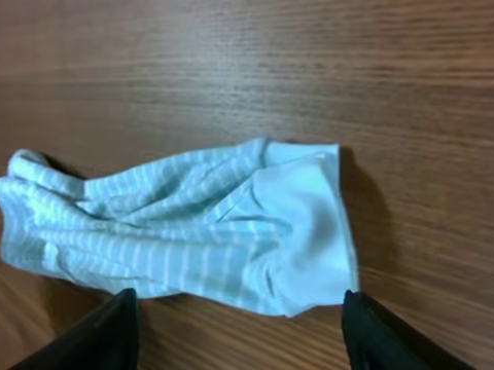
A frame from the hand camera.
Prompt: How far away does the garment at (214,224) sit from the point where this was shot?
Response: Somewhere near 17.3 cm.

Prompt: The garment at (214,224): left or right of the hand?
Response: Looks like left.

